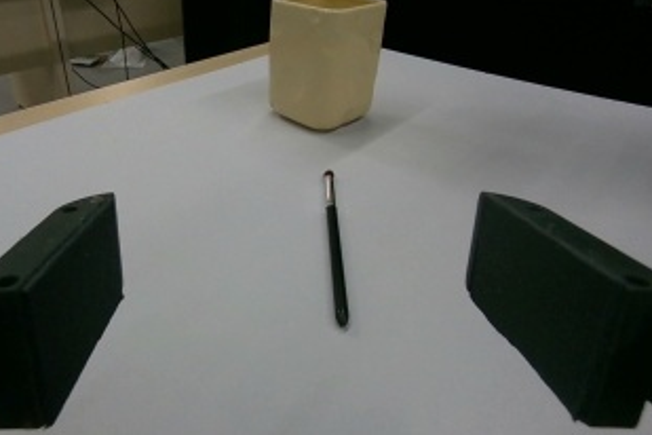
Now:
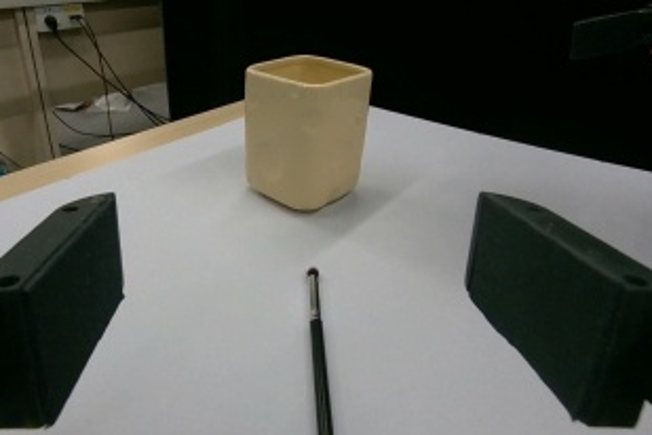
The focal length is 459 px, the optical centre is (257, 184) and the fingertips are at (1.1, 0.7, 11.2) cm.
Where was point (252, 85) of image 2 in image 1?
[276, 13]
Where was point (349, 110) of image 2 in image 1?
[365, 36]
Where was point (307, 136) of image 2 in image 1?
[326, 58]
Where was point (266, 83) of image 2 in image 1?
[290, 10]
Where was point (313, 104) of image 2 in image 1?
[333, 29]
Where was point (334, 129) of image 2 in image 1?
[351, 54]
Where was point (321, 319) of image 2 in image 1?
[336, 207]
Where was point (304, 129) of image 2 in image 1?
[324, 52]
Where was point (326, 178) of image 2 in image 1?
[342, 99]
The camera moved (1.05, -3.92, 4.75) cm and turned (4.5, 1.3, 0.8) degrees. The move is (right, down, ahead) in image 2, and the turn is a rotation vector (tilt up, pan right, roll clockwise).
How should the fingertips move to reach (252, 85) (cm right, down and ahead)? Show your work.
In image 1: (276, 13)
Lens distortion: small
Corrected for the turn = (276, 13) rotated by (-4.5, -1.3, -0.8) degrees = (263, 53)
Disparity in y = 53 − 85 = -32 px
Pixels from centre = 53 − 184 = -131 px
Depth = (focal length × move down − pixels from centre × move ahead) ÷ disparity = (459 × (-3.92) − (-131) × 4.75) ÷ (-32) = (-1799.28 − (-622.25)) ÷ (-32) = -1177.03 ÷ (-32) = 36.8 cm
Right of the camera = (x − centre x) × depth ÷ focal length = (252 − 257) × 36.8 ÷ 459 = -0.4 cm
Down from the camera = (y − centre y) × depth ÷ focal length = (85 − 184) × 36.8 ÷ 459 = -7.9 cm
From the fingertips = (right, down, depth) − fingertips = (-0.4, -7.9, 36.8) − (1.1, 0.7, 11.2) = (-1.5, -8.6, 25.6) cm
Would the fingertips close on that exact spot? no
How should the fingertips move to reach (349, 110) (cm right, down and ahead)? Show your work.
In image 1: (365, 36)
Lens distortion: small
Corrected for the turn = (365, 36) rotated by (-4.5, -1.3, -0.8) degrees = (350, 74)
Disparity in y = 74 − 110 = -36 px
Pixels from centre = 74 − 184 = -110 px
Depth = (focal length × move down − pixels from centre × move ahead) ÷ disparity = (459 × (-3.92) − (-110) × 4.75) ÷ (-36) = (-1799.28 − (-522.5)) ÷ (-36) = -1276.78 ÷ (-36) = 35.5 cm
Right of the camera = (x − centre x) × depth ÷ focal length = (349 − 257) × 35.5 ÷ 459 = 7.1 cm
Down from the camera = (y − centre y) × depth ÷ focal length = (110 − 184) × 35.5 ÷ 459 = -5.7 cm
From the fingertips = (right, down, depth) − fingertips = (7.1, -5.7, 35.5) − (1.1, 0.7, 11.2) = (6.0, -6.4, 24.3) cm
Would the fingertips close on that exact spot? no
